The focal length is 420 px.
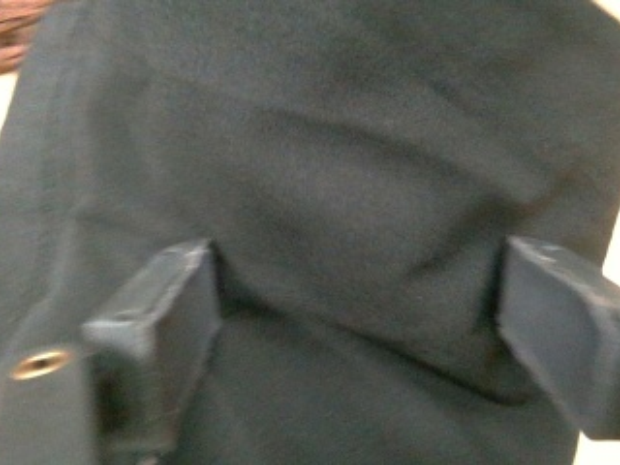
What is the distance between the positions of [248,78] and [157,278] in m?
0.061

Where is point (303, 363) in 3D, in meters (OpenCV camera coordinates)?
(-0.002, 0.032, 0.103)

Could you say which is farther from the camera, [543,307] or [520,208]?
[520,208]

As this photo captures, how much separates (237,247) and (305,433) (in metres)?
0.048

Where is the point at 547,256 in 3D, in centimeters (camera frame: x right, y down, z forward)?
(5.0, 0.5, 8.7)

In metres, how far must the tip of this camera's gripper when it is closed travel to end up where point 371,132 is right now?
0.033

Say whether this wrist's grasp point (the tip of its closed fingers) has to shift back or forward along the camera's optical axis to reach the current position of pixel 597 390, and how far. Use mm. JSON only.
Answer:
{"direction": "back", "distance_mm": 45}

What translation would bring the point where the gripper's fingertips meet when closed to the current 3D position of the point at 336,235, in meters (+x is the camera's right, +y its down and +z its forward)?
(-0.006, -0.006, -0.010)

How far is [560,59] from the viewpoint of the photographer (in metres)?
0.127

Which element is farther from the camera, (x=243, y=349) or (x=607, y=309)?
(x=243, y=349)

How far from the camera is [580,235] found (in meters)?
0.118

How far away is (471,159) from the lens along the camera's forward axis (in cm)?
11.3

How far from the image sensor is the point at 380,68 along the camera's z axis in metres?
0.118

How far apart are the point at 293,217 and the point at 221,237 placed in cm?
2.0

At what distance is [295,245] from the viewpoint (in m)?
0.106

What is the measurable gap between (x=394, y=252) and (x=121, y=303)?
0.061 meters

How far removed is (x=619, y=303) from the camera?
0.066m

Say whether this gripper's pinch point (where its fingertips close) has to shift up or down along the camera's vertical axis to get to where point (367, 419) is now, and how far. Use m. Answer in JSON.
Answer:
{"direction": "down", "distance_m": 0.037}

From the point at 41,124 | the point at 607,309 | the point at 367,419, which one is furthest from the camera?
the point at 41,124

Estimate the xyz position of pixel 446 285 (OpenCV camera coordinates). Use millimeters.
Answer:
(34, 13, 104)

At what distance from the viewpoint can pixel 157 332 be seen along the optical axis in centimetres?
6.7

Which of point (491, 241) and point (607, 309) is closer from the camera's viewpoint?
point (607, 309)

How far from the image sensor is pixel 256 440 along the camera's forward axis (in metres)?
0.099

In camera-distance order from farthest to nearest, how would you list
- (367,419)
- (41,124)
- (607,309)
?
(41,124)
(367,419)
(607,309)

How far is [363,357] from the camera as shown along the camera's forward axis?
0.102 metres

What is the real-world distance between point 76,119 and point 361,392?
0.374ft

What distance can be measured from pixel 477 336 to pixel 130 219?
0.093 metres
